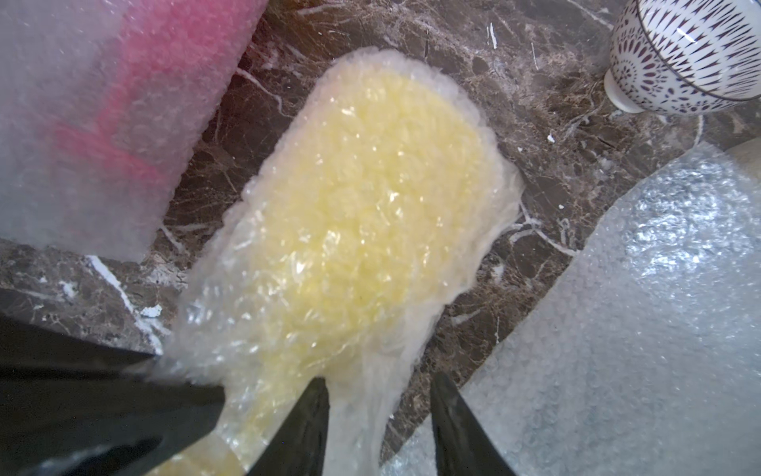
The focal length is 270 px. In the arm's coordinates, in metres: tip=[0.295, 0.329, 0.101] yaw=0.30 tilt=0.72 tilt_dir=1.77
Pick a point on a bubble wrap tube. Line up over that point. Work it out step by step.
Bubble wrap tube: at (619, 385)
Spot straight below the gripper: (368, 351)
Error right in the picture ≈ 0.176 m
Error up in the picture ≈ -0.021 m
Picture right, in the arm's axes = (cos(yaw), sin(yaw)) = (cos(0.30), sin(0.30)) = (0.955, 0.296)
Picture up, in the arm's axes = (-sin(yaw), cos(yaw)) = (-0.296, 0.955)
Move = error right · picture right + error up · picture up = 0.176 · (0.955, 0.296) + (-0.021) · (-0.296, 0.955) = (0.174, 0.032) m
Target = tip + move = (0.295, 0.329) + (0.174, 0.032) = (0.469, 0.361) m
Length of the move = √(0.174² + 0.032²) = 0.177 m
Lined up to begin with (within 0.02 m)? 0.177 ≥ 0.02, so no
